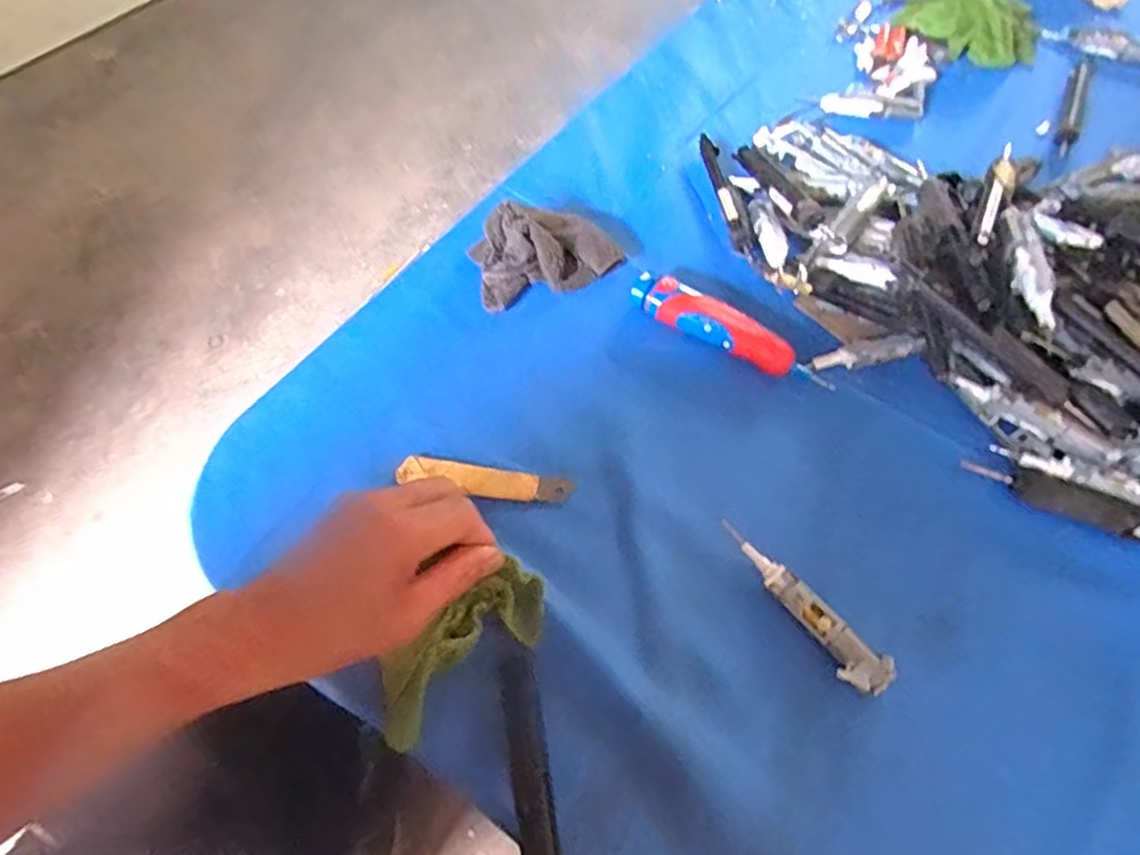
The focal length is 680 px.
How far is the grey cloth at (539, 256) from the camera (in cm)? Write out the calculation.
Edges: (479, 292), (627, 251)
Physical size across the view ≈ 12.3 cm
Size in the image = √((627 − 479)² + (292 − 251)²) = 154 px
Depth = focal length × physical size ÷ size in the image = 680 × 12.3 ÷ 154 = 54.3 cm
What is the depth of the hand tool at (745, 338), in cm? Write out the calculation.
Edges: (630, 291), (834, 388)
Physical size across the view ≈ 16.7 cm
Size in the image = √((834 − 630)² + (388 − 291)²) = 226 px
Depth = focal length × physical size ÷ size in the image = 680 × 16.7 ÷ 226 = 50.2 cm
